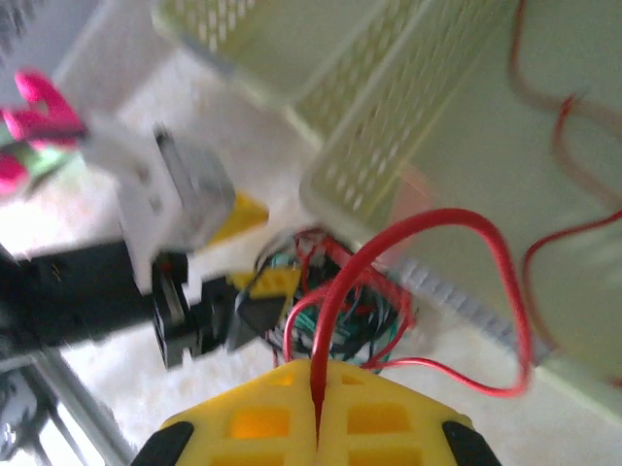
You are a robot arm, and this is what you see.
Query: Which of these is closer to the viewer: pixel 36,294 or pixel 311,396?
Result: Should be pixel 311,396.
Query: Taking 13 cm as the threshold, is pixel 544,392 beyond it from the camera?
Result: Yes.
Query: How far is pixel 544,392 away from pixel 36,294?
Result: Straight line: 27.5 cm.
